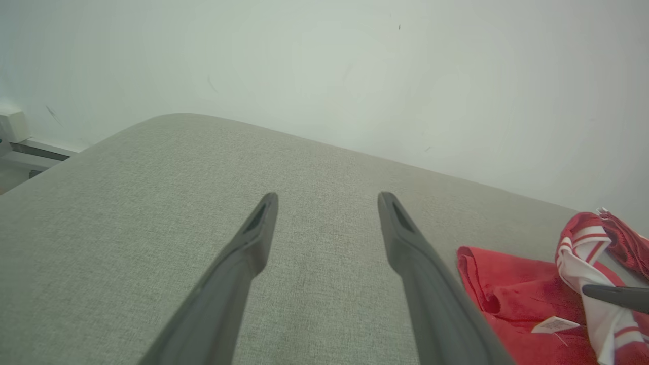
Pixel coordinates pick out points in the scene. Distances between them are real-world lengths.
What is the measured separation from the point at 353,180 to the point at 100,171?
328mm

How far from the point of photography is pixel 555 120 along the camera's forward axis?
23.67 inches

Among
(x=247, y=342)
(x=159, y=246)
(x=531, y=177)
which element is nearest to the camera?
(x=247, y=342)

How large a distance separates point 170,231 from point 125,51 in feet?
1.932

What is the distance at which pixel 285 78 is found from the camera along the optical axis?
22.80 inches

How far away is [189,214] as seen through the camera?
0.252 metres

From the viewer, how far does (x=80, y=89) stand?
60.0 centimetres

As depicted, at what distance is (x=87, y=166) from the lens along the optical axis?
290 mm

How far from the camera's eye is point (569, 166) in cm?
66.2

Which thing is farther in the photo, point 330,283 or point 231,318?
point 330,283

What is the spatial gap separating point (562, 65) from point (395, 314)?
706 mm

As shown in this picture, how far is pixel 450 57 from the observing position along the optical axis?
541 millimetres

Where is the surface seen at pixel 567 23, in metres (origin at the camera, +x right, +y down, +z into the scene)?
(0.524, -0.368, 0.491)

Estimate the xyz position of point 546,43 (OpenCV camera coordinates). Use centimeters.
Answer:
(49.1, -33.2, 51.5)

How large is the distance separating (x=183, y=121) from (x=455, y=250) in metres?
0.483

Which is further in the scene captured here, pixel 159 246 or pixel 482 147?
pixel 482 147

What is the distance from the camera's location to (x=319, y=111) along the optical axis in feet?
2.025

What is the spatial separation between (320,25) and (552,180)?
766 mm

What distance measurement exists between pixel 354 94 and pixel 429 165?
0.286m

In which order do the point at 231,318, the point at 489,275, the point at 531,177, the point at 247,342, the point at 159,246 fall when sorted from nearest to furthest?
the point at 231,318
the point at 247,342
the point at 159,246
the point at 489,275
the point at 531,177

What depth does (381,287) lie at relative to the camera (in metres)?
0.235

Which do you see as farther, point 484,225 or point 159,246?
point 484,225

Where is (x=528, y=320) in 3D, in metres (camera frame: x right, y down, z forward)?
(0.195, 0.123, 0.225)
